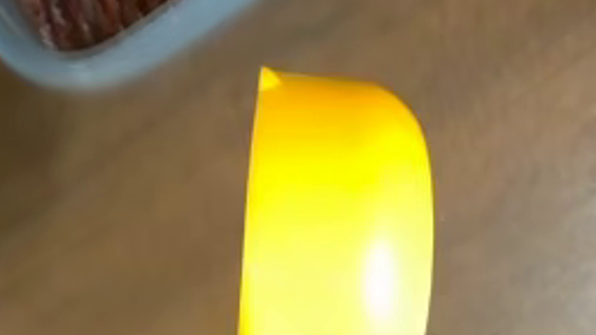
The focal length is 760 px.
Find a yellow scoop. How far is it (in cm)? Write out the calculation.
Location: (338, 240)
Edges: (246, 244), (432, 253)
Span in the image = sqrt((432 - 246)^2 + (253 - 244)^2) = 186 px
Real span: about 2.8 cm
Distance from the camera = focal length * real span / span in the image = 760 * 2.8 / 186 = 11.4 cm
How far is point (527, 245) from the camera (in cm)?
31.4
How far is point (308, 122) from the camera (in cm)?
11.8
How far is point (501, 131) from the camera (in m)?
0.319
